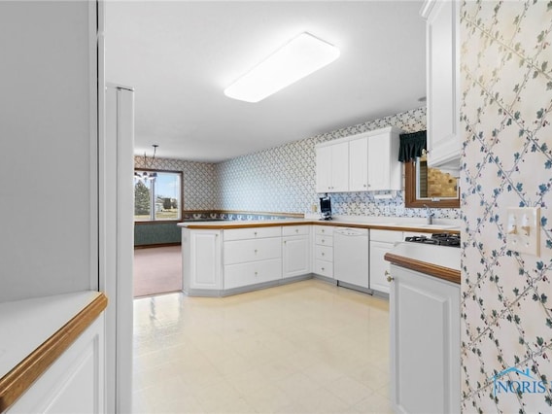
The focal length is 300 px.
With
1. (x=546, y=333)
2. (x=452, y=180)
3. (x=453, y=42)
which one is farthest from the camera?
(x=452, y=180)

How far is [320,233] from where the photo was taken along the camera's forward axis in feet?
14.6

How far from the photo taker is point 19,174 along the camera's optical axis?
765 millimetres

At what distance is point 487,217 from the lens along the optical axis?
34.4 inches

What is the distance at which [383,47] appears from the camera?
2.39 m

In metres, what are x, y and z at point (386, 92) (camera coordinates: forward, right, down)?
(3.37, 1.27, -1.31)

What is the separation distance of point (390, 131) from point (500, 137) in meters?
3.29

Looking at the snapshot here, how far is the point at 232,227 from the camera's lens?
3772mm

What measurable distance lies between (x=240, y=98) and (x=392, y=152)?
2085 mm

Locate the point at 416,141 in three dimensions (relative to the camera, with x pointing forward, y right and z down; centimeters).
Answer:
(373, 179, -83)

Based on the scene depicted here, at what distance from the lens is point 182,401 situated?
1.70 meters

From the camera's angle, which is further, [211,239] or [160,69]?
[211,239]

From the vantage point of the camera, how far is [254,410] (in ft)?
5.29

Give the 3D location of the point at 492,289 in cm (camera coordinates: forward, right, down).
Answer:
(86, 64, 24)

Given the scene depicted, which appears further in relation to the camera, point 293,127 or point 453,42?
point 293,127

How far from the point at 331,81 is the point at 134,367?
304 centimetres

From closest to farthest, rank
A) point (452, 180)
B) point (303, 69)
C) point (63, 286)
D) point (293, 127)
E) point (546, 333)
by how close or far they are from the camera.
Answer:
point (546, 333) → point (63, 286) → point (303, 69) → point (452, 180) → point (293, 127)

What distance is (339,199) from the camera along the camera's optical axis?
4.98m

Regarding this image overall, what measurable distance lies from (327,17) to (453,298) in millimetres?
1908

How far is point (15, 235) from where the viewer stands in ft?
2.49

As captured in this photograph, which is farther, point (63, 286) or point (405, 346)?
point (405, 346)

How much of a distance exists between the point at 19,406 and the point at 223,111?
13.3 ft

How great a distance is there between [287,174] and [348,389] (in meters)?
4.80
